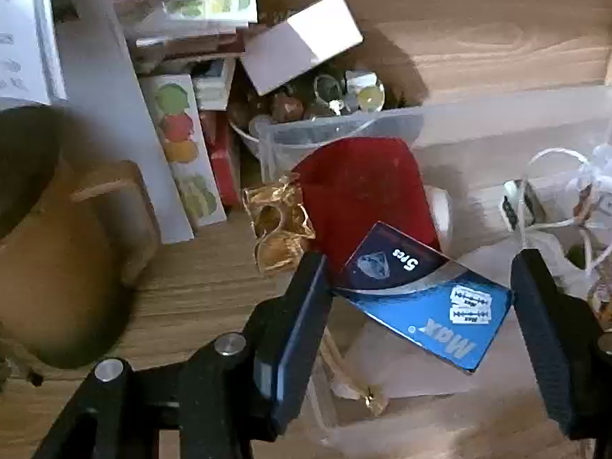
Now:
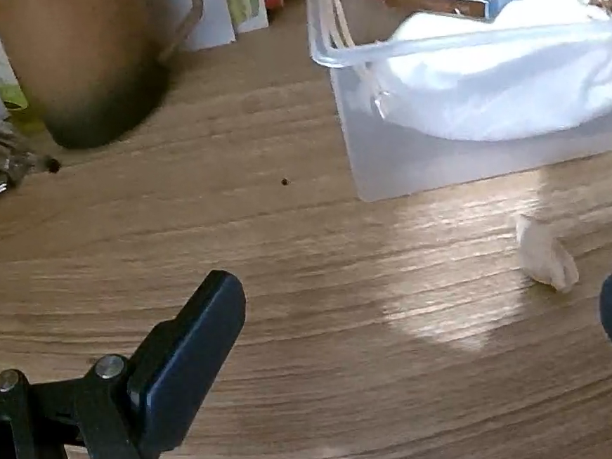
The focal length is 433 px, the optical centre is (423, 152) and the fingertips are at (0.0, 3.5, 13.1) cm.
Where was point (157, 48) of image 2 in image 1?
[121, 274]
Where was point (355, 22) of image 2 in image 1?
[336, 338]
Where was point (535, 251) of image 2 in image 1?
out of view
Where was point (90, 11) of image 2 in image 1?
[48, 269]
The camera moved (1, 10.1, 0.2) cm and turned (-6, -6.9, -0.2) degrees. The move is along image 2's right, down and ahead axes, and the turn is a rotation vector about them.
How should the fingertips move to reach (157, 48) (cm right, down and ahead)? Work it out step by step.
Match in image 1: (121, 274)
Lens distortion: too large to triangulate
Depth by eye ≈ 20.4 cm
Right of the camera ≈ -14.9 cm
Down from the camera ≈ -5.8 cm
From the fingertips = (right, down, depth) - fingertips = (-14.9, -5.8, 20.4) - (0.0, 3.5, 13.1) = (-14.9, -9.3, 7.3) cm
If I closed now, would that point be between the fingertips? no
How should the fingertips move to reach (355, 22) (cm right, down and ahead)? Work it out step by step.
Match in image 1: (336, 338)
Lens distortion: noticeable, but triangulation still works here
With the camera's turn undone = (336, 338) rotated by (6, 6.9, 0.2) degrees = (391, 284)
Shift in y = 284 - 22 = 262 px
Pixels from centre = 284 - 152 = 132 px
Depth = (focal length * move down - pixels from centre * move ahead) / shift = (433 * 10.1 - 132 * 0.2) / 262 = (4373.3 - 26.4) / 262 = 4346.9 / 262 = 16.6 cm
Right of the camera ≈ -2.7 cm
Down from the camera ≈ -5.2 cm
From the fingertips = (right, down, depth) - fingertips = (-2.7, -5.2, 16.6) - (0.0, 3.5, 13.1) = (-2.7, -8.7, 3.5) cm
If I closed now, would that point be between the fingertips? no
